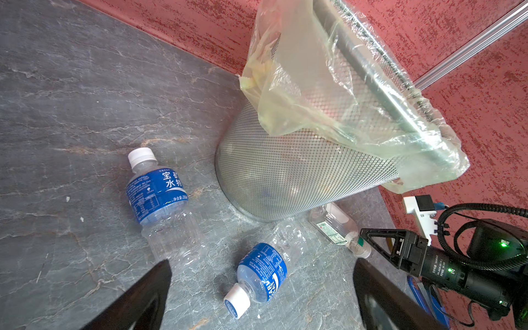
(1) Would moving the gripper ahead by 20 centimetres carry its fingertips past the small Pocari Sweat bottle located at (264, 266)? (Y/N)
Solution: Y.
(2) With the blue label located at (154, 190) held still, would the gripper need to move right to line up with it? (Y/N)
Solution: N.
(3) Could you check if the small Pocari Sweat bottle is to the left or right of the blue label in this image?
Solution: Right.
